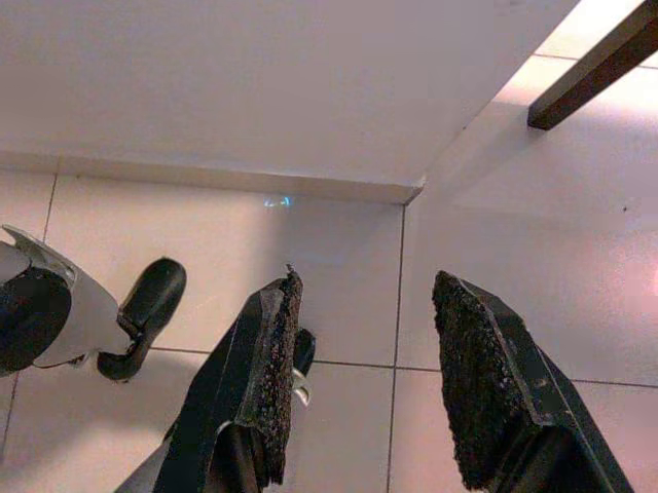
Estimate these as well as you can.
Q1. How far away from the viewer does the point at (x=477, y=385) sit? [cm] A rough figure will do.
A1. Around 8 centimetres

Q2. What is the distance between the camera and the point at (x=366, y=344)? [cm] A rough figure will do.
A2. Around 69 centimetres

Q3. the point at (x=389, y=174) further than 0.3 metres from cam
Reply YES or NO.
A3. YES

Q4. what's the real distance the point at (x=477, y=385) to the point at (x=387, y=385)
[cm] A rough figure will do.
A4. Around 64 centimetres

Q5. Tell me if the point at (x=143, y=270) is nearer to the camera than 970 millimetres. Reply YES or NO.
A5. YES

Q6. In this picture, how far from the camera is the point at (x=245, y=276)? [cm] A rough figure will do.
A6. Around 70 centimetres

